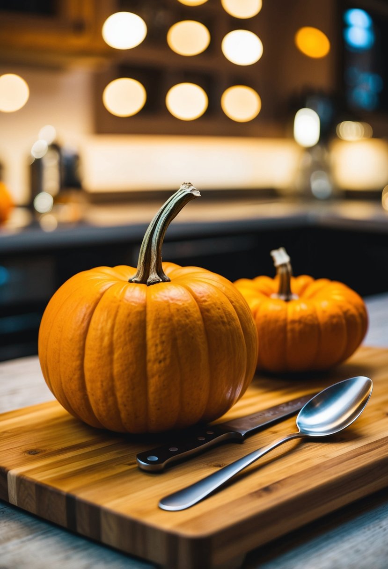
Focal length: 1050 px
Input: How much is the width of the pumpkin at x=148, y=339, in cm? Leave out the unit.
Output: 16.6
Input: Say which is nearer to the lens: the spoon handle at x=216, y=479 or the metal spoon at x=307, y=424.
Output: spoon handle
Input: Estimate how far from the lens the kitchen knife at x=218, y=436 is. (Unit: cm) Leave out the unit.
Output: 79.0
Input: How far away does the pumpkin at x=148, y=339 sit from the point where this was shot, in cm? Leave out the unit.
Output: 79.3
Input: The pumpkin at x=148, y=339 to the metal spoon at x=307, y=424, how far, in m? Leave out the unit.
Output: 0.142
